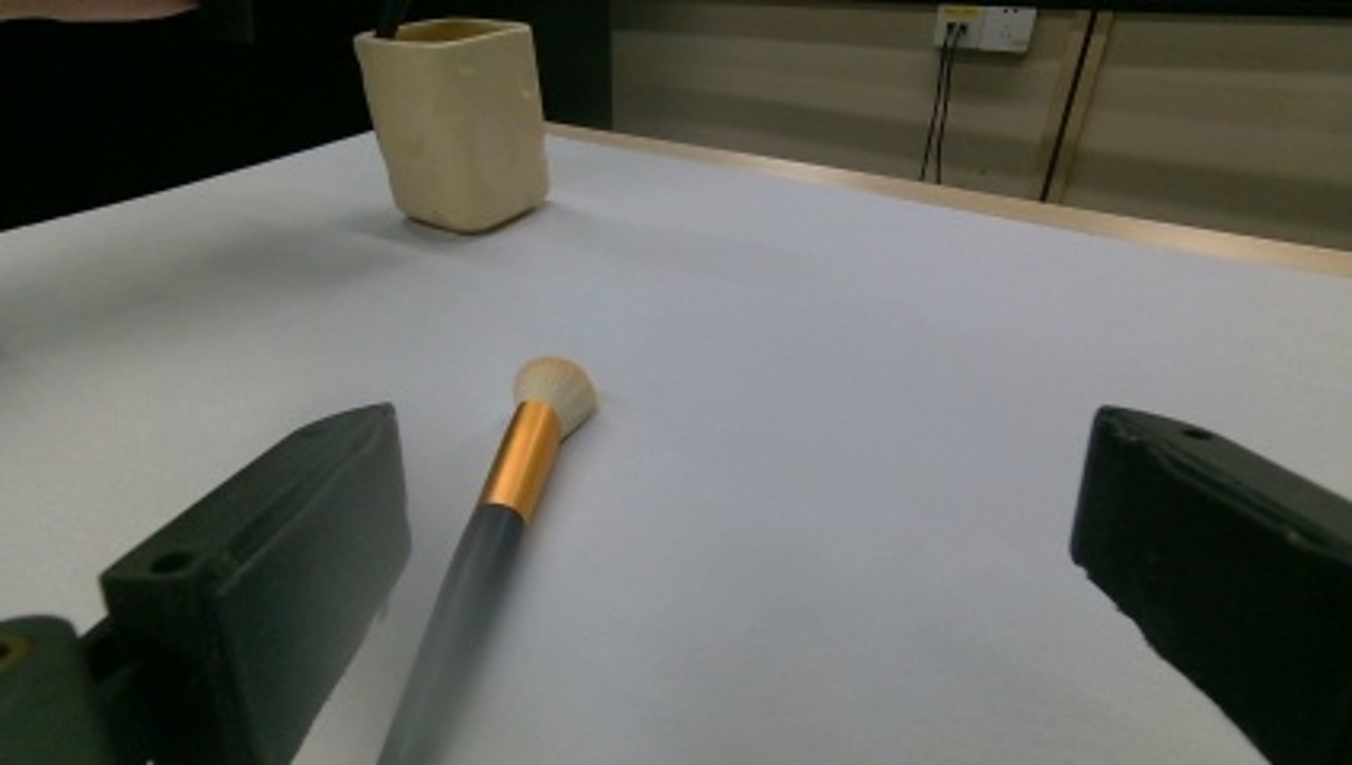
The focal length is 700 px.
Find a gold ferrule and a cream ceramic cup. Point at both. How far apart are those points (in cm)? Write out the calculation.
Gold ferrule: at (514, 486), depth: about 21.6 cm
Cream ceramic cup: at (448, 74), depth: about 36.6 cm
Gap in the image plane: about 20.8 cm
Depth gap = 36.6 - 21.6 = 15.0 cm
Distance = sqrt(gap in the image plane^2 + depth gap^2) = sqrt(20.8^2 + 15.0^2) = 25.6 cm
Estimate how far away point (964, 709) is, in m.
0.17
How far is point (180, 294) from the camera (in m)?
0.37
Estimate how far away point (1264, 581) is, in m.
0.07
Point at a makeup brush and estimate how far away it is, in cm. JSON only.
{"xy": [550, 387], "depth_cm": 25.0}
